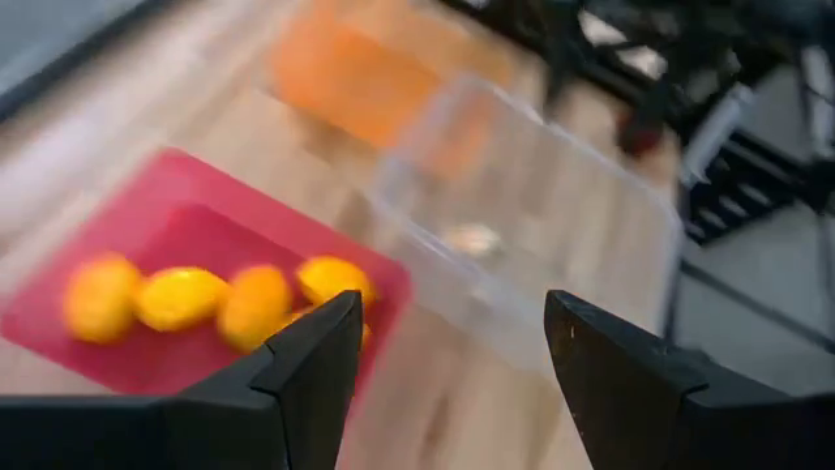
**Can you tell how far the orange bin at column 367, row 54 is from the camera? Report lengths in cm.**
58.0 centimetres

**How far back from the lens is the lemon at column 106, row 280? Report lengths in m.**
0.329 metres

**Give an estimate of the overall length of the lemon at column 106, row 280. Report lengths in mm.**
71 millimetres

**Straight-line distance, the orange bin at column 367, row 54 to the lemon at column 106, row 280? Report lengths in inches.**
16.5 inches

